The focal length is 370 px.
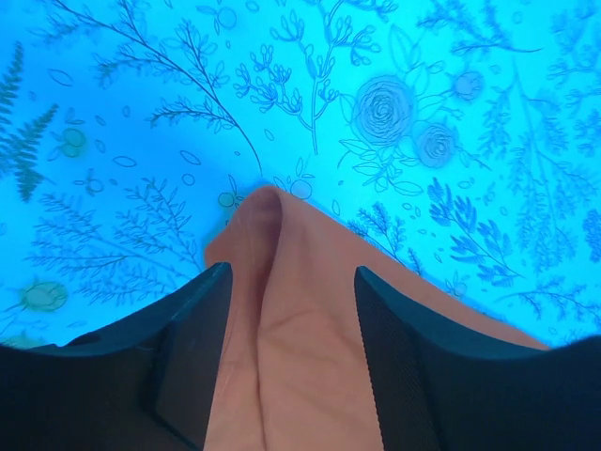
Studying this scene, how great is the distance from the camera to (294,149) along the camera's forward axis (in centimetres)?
20.2

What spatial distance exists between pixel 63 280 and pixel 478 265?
257 millimetres

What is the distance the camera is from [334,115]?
202mm

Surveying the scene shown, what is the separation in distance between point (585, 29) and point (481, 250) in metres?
0.15

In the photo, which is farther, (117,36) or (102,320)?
(102,320)

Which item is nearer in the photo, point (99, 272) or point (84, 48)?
point (84, 48)

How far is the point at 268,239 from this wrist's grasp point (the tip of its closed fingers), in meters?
0.06

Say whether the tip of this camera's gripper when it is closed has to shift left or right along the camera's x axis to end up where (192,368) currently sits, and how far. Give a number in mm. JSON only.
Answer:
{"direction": "left", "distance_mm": 25}

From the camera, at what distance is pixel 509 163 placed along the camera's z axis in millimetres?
239

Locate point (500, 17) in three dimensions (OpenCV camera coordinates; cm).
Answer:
(12.1, -12.3, 21.1)

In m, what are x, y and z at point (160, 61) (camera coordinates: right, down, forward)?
(-0.064, -0.080, 0.175)

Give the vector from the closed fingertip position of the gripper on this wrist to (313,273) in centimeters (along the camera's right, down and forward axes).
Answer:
(1.3, 0.8, 6.2)

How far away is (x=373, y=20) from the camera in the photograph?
7.63 inches

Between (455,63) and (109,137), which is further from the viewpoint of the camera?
(455,63)

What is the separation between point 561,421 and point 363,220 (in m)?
0.19

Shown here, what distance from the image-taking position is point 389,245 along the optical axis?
23.3 centimetres

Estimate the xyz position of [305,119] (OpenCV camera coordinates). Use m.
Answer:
(0.007, -0.059, 0.199)

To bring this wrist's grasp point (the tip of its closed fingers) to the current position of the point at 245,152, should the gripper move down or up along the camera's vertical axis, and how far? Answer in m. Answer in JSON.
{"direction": "up", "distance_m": 0.058}

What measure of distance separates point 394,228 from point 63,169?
185 mm

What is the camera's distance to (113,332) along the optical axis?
0.08 meters

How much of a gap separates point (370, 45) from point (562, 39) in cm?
12.9

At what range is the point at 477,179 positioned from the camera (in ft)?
0.78

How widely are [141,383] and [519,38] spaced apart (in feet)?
0.87

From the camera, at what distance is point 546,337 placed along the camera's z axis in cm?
29.1

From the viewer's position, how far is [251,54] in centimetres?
18.4
